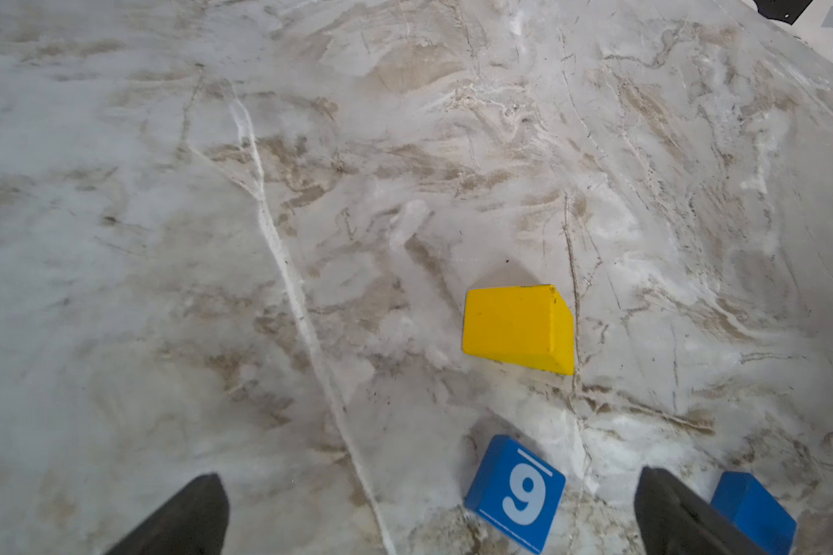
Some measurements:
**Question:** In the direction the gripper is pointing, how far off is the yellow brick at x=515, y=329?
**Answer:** 8.9 centimeters

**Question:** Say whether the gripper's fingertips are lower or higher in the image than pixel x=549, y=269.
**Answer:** lower

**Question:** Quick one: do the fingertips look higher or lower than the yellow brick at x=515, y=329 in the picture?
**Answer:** lower

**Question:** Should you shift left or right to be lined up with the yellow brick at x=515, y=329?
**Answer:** right

